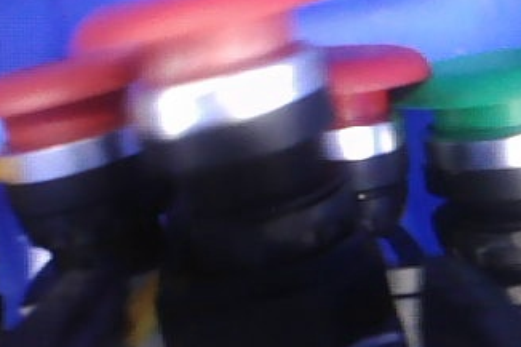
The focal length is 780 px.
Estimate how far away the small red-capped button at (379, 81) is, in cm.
13.3
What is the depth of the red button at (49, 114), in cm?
12.7
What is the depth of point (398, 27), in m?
0.16
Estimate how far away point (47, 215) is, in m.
0.13
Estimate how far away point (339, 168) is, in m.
0.12
